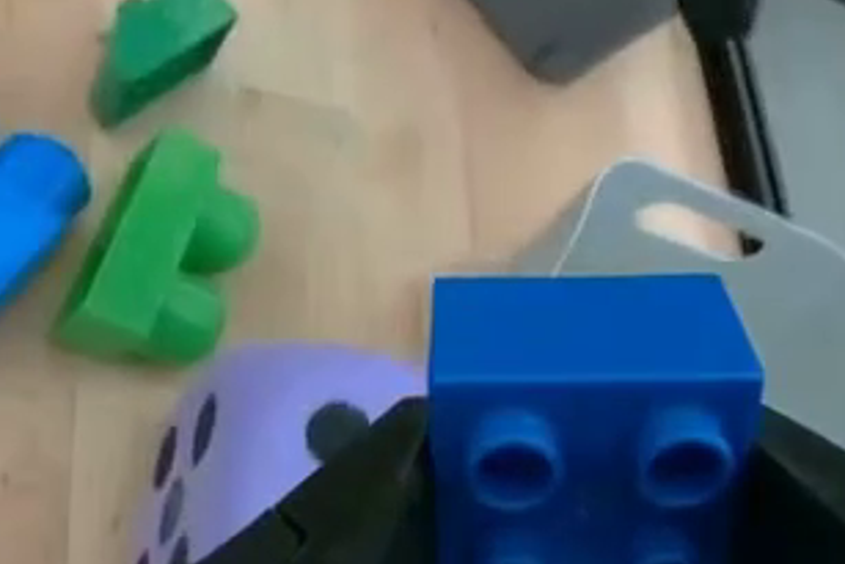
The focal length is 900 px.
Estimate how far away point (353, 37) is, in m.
0.35
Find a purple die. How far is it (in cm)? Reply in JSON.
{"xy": [287, 400], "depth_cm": 20.3}
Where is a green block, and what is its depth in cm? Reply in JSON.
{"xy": [144, 312], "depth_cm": 23.9}
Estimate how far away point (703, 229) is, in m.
0.43
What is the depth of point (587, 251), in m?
0.34
